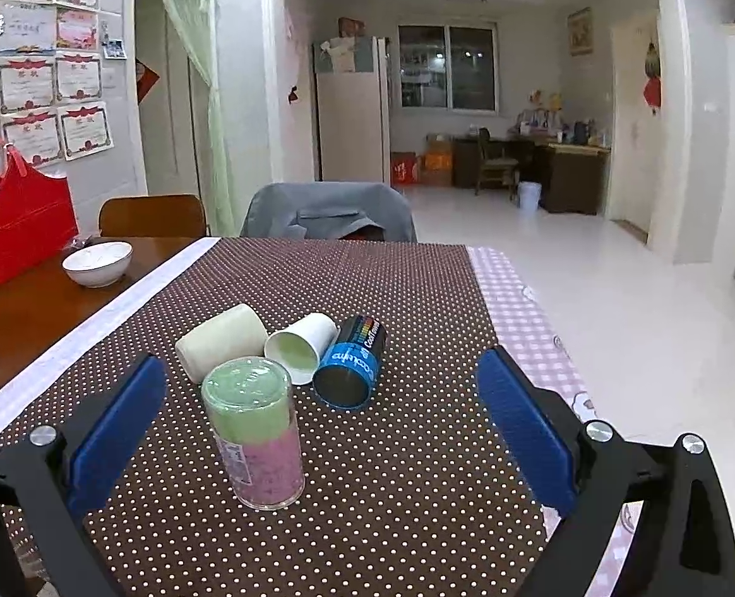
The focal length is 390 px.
From where the camera is, is point (133, 431) the more distant one compared to the black-and-blue cup seen at (349, 363)?
=> nope
From where the camera is, is the cream cup seen at (221, 349) the more distant one compared to point (276, 445)?
=> yep
From where the camera is, is point (426, 18) the more distant one compared to point (9, 348)?
=> yep
From where the camera is, is point (170, 494) the more distant one compared to point (144, 93)?
=> nope
